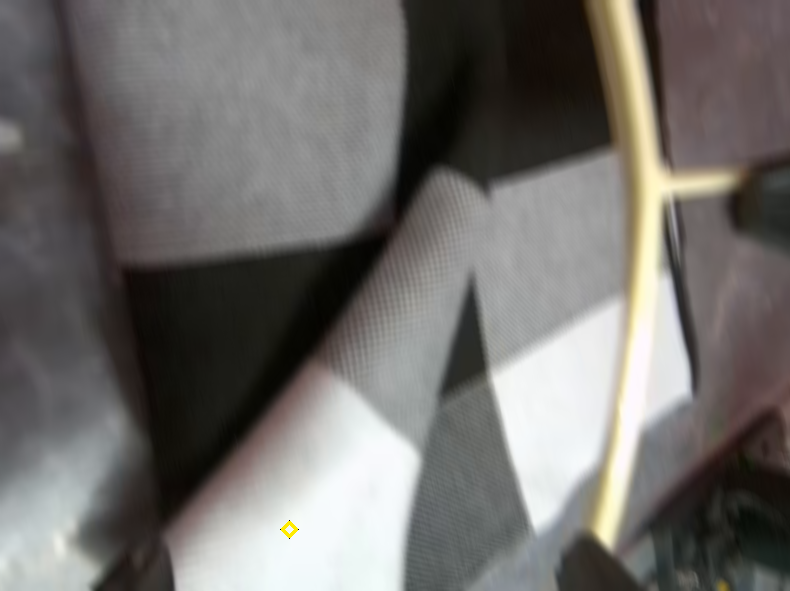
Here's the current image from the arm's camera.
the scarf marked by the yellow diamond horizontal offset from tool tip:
left 0.8 inches
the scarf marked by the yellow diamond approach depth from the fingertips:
1.4 inches
